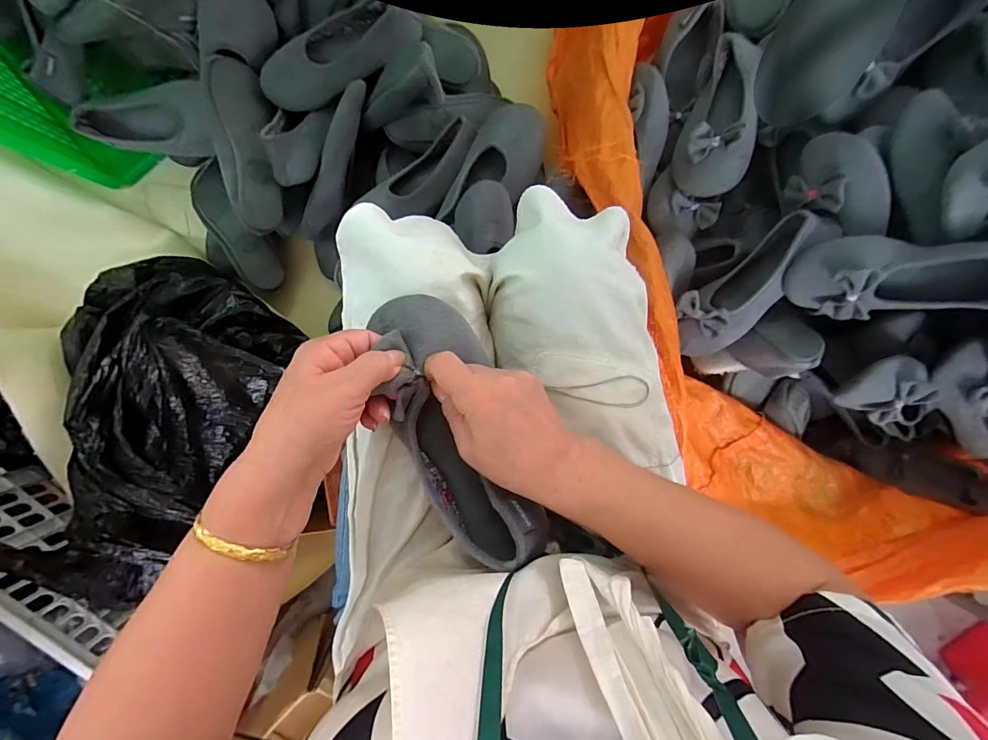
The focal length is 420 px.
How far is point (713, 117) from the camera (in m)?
0.555
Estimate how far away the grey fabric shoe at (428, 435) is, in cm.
32.3
